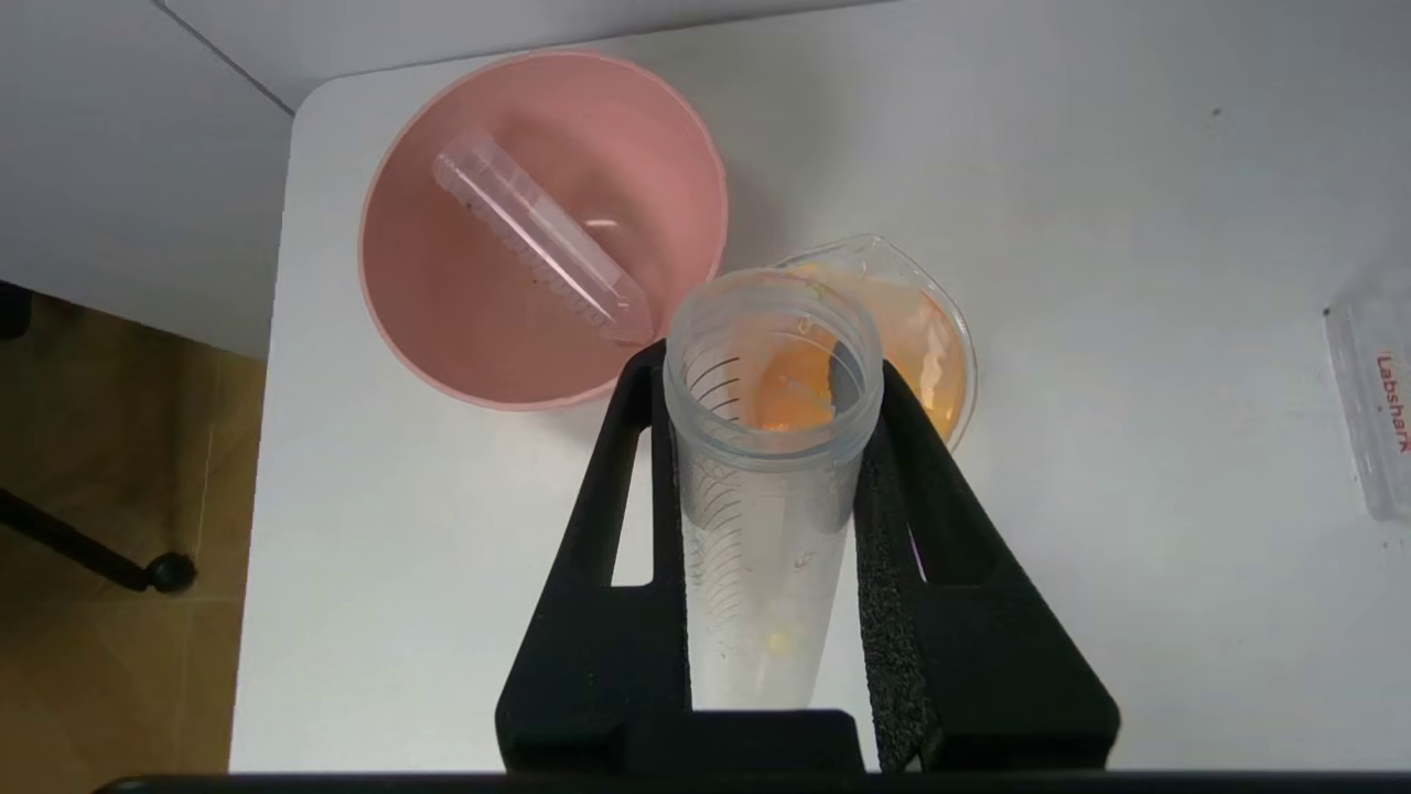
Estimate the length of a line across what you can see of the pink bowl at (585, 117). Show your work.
Actual span ~ 15.1 cm
Opposite edges: (403, 361), (673, 90)
Apparent span = sqrt((673 - 403)**2 + (361 - 90)**2) = 383 px
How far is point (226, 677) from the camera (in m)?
1.183
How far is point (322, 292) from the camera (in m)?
0.377
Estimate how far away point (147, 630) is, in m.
1.228
